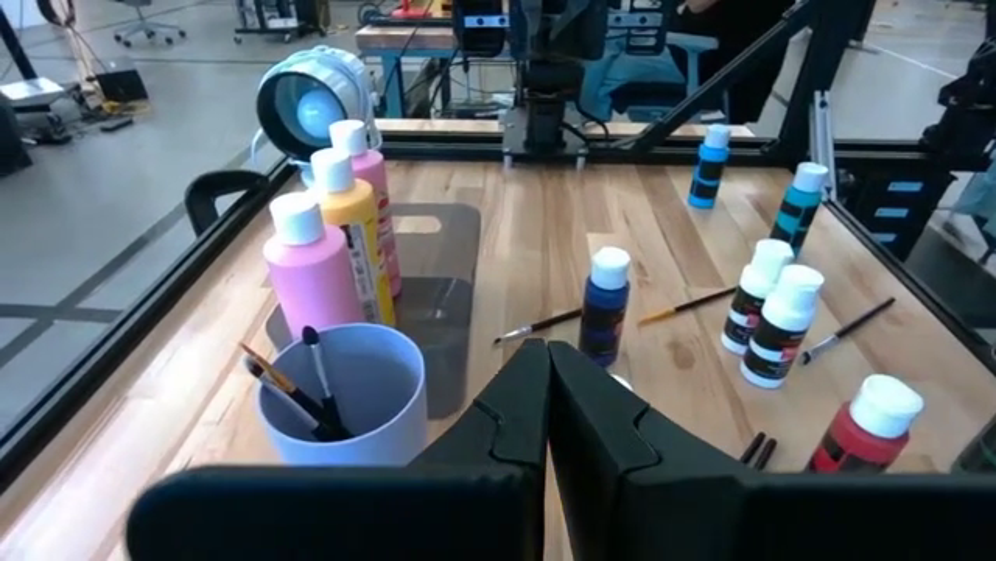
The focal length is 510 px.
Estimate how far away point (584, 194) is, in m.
0.679
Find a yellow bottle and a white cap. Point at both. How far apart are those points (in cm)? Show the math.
Yellow bottle: pixel (347, 201), depth ≈ 36.0 cm
White cap: pixel (887, 405), depth ≈ 26.2 cm
Gap across the image ≈ 33.7 cm
Depth gap = 36.0 − 26.2 = 9.8 cm
Straight-line distance = √(gap across the image² + depth gap²) = √(33.7² + 9.8²) = 35.1 cm
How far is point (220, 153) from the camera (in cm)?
302.7
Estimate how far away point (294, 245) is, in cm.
30.9
